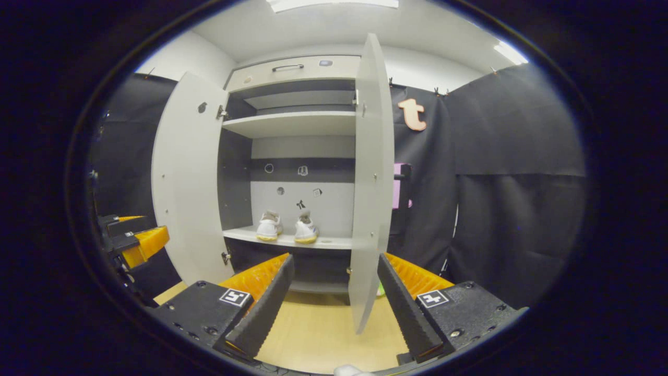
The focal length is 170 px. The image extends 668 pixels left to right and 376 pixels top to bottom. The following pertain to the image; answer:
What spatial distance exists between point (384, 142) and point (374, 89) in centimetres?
11.8

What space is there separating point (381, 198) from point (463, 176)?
104.8 cm

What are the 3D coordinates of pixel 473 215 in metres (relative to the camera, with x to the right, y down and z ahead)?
(0.898, 0.173, 0.805)

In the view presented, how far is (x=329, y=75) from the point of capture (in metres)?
0.418

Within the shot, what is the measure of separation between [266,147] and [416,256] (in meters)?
1.235

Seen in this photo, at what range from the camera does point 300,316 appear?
1.481 ft

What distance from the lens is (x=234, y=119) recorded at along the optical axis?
1.669ft

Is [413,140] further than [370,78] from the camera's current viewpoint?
Yes

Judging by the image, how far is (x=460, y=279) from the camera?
81.7 cm

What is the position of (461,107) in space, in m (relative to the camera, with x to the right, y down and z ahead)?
(0.855, -0.651, 0.747)

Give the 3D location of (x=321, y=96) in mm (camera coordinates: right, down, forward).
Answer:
(-59, -442, 574)

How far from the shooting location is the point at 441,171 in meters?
0.949

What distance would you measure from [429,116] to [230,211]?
1330mm

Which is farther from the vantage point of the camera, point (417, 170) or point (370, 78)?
point (417, 170)

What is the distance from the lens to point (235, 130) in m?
0.533

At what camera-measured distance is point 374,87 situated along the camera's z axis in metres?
0.210

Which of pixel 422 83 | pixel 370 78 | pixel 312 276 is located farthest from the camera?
pixel 422 83

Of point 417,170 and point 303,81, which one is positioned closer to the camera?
point 303,81

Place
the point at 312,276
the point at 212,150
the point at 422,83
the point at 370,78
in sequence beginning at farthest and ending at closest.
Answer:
the point at 422,83 → the point at 312,276 → the point at 212,150 → the point at 370,78

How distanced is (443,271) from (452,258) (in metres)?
0.169

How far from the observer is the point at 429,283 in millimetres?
84

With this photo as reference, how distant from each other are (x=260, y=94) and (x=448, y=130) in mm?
1173

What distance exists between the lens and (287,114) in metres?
0.453
